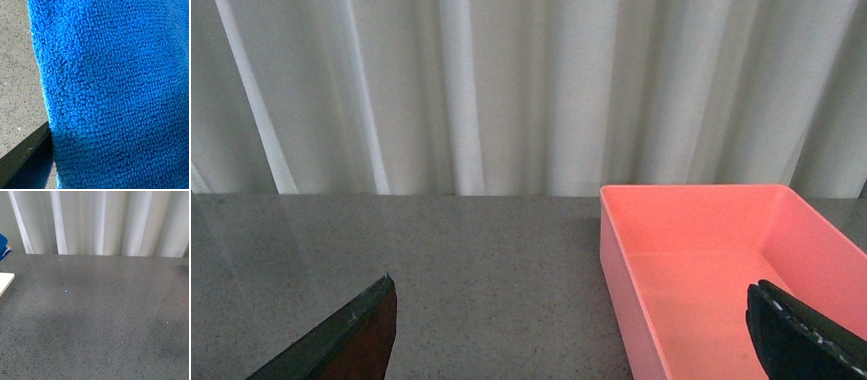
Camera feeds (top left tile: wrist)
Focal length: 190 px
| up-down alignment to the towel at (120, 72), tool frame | Up by 3.2 cm. |
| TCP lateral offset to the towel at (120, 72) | Left by 0.5 cm. |
